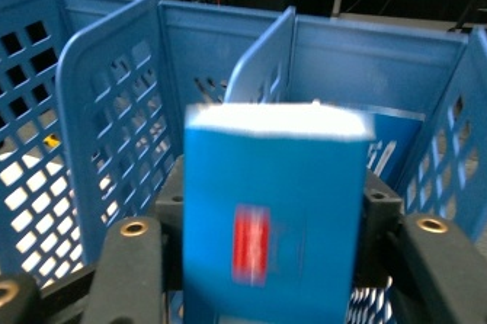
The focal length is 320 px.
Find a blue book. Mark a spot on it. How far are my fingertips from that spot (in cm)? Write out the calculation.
Where the fingertips would meet: pixel (262, 167), depth ≈ 11.2 cm
Blue book: pixel (275, 156), depth ≈ 6.6 cm
Ahead = object depth - fingertip depth = 6.6 - 11.2 = -4.6 cm
Right of the fingertips ≈ -0.1 cm
Down from the fingertips ≈ -0.5 cm
Total distance = √(ahead² + right² + down²) = √((-4.6)² + (-0.1)² + (-0.5)²) = 4.6 cm
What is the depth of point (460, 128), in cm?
12.8
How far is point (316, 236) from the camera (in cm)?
6.7
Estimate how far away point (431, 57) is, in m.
0.151
